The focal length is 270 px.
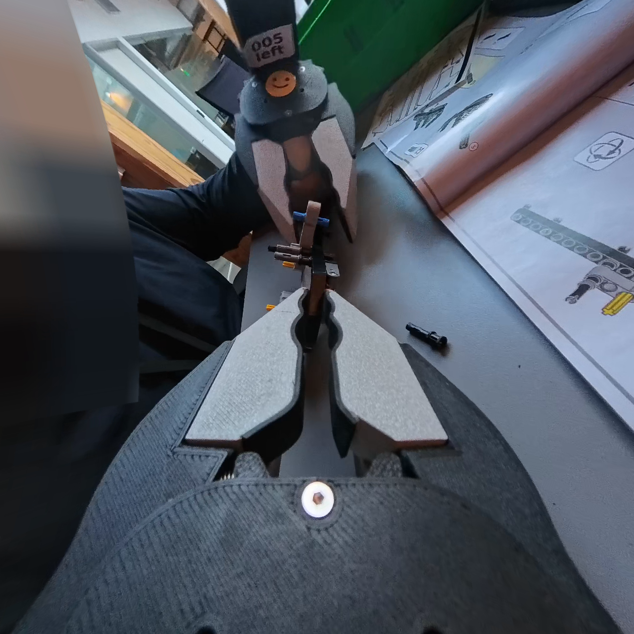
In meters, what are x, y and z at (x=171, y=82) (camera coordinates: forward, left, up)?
(4.168, 2.285, 3.671)

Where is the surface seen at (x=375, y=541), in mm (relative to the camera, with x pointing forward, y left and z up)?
(45, -10, -38)

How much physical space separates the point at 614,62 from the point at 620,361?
0.144 m

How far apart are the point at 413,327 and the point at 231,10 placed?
228mm

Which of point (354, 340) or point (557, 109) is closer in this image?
point (354, 340)

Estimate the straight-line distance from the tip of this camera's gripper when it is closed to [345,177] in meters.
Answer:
0.108

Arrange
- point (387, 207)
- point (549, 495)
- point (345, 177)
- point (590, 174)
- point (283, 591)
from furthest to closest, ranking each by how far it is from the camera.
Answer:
1. point (387, 207)
2. point (345, 177)
3. point (590, 174)
4. point (549, 495)
5. point (283, 591)

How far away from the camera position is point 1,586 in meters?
0.196

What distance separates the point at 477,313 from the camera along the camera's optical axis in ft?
0.439

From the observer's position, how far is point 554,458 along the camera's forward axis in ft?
0.305

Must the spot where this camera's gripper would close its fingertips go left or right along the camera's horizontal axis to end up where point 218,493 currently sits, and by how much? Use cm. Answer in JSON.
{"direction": "left", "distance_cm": 1.8}

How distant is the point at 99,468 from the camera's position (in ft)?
0.807

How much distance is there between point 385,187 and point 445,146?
0.081 metres

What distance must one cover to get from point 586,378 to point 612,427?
16 millimetres

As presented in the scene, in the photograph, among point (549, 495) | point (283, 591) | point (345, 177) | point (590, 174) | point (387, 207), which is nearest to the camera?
point (283, 591)

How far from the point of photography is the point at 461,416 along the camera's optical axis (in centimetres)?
7.0

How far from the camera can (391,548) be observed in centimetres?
4.4

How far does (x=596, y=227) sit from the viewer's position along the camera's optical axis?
11.2cm

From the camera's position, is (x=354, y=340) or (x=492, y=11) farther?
(x=492, y=11)

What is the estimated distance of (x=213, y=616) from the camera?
0.037m

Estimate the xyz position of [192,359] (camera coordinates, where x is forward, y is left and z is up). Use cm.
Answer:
(34.7, 16.3, -5.6)

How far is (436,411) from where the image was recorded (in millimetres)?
71

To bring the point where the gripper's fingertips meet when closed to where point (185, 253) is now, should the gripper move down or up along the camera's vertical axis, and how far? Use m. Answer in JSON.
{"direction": "up", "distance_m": 0.087}

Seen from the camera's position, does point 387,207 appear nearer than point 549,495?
No

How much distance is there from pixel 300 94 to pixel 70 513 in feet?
1.304

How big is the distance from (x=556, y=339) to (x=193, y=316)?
1.229 feet

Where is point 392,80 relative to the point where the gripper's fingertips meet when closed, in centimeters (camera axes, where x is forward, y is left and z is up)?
(16.5, -9.0, 26.8)
